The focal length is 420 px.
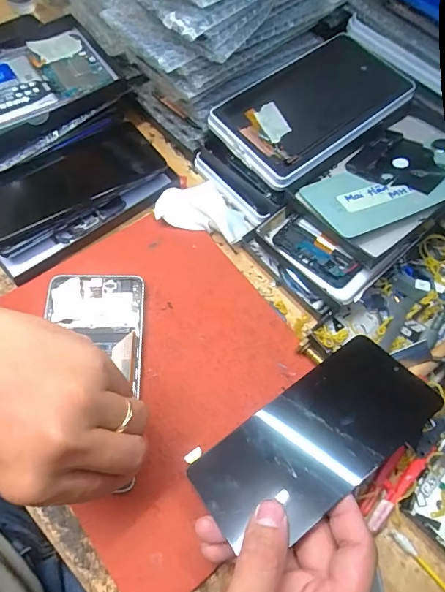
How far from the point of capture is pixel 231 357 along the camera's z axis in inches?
12.72

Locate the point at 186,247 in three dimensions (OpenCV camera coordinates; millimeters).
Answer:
(-32, -43, 365)

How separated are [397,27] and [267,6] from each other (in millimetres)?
124

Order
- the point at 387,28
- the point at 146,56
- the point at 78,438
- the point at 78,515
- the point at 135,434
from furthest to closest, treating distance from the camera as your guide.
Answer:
the point at 387,28, the point at 146,56, the point at 78,515, the point at 135,434, the point at 78,438

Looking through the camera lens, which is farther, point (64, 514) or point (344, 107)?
point (344, 107)

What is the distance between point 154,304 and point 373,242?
0.181 m

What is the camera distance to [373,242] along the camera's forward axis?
33.0 centimetres

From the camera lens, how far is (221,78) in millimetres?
358

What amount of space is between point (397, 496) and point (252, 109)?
1.064 ft

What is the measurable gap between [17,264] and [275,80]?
0.924 feet

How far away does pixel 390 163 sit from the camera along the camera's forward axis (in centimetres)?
36.0

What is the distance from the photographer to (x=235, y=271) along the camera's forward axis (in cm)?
36.1

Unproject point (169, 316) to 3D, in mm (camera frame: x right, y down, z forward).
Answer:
(-43, 17, 336)

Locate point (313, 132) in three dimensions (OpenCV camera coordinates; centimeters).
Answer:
(7.9, -14.3, 36.3)

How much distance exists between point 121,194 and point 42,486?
9.98 inches

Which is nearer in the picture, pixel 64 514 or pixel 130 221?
pixel 64 514

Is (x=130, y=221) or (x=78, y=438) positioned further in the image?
(x=130, y=221)

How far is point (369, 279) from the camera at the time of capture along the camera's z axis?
12.99 inches

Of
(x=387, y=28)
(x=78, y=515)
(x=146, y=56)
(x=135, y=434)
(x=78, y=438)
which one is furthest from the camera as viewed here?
(x=387, y=28)

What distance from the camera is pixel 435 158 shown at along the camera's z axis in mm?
361

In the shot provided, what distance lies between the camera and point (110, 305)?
331mm

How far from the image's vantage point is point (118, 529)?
0.876 feet

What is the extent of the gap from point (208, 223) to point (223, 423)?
0.171 m
